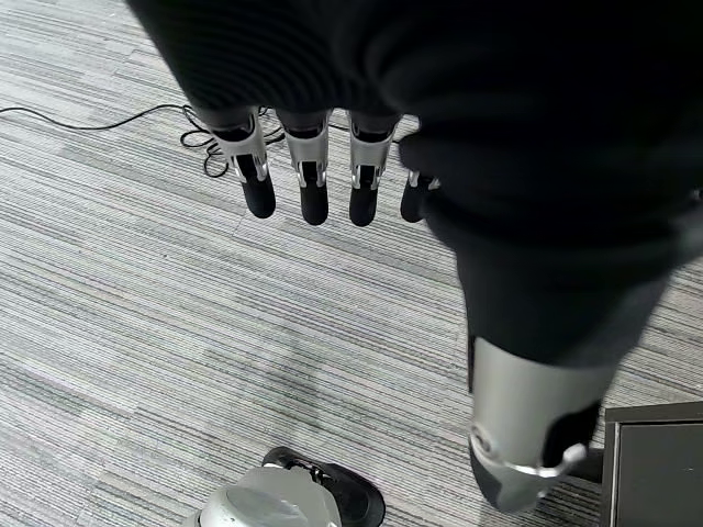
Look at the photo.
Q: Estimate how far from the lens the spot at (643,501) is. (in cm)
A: 27
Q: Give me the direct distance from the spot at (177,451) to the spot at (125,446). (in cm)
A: 8
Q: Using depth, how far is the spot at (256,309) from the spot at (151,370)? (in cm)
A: 20
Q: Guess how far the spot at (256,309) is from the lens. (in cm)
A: 62
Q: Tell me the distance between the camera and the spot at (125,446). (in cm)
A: 54
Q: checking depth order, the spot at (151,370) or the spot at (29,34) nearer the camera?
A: spot at (151,370)
